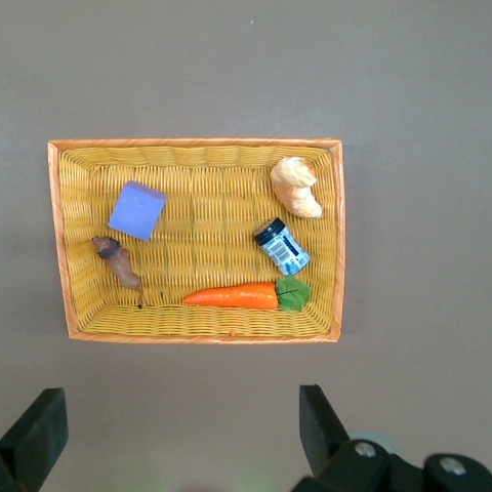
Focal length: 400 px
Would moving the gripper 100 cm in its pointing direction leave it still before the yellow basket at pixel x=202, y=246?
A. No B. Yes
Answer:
A
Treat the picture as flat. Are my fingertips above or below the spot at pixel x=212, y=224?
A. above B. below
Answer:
B
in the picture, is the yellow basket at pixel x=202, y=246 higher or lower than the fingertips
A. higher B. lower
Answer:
A
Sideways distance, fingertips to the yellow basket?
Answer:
0.3 cm to the right.
